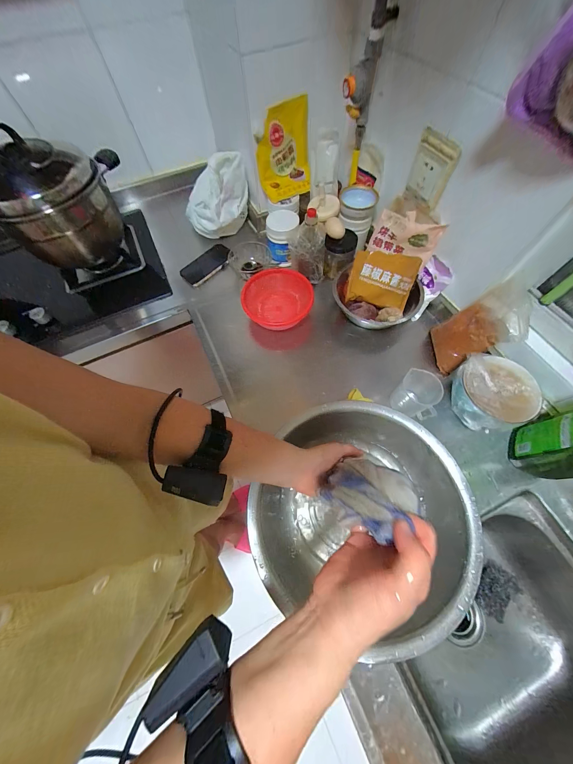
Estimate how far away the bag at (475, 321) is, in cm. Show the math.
Opposite edges: (433, 350), (531, 302)
True size ~ 22.7 cm
Apparent size = sqrt((531 - 433)**2 + (350 - 302)**2) = 109 px
Focal length ~ 250 px
Depth = focal length * true size / apparent size = 250 * 22.7 / 109 = 52.1 cm
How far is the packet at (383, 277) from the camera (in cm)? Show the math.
Opposite edges: (349, 274), (413, 284)
True size ~ 15.3 cm
Apparent size = sqrt((413 - 349)**2 + (284 - 274)**2) = 65 px
Depth = focal length * true size / apparent size = 250 * 15.3 / 65 = 58.8 cm
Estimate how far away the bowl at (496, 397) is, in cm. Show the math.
Opposite edges: (450, 394), (542, 395)
True size ~ 17.8 cm
Apparent size = sqrt((542 - 450)**2 + (395 - 394)**2) = 92 px
Depth = focal length * true size / apparent size = 250 * 17.8 / 92 = 48.4 cm
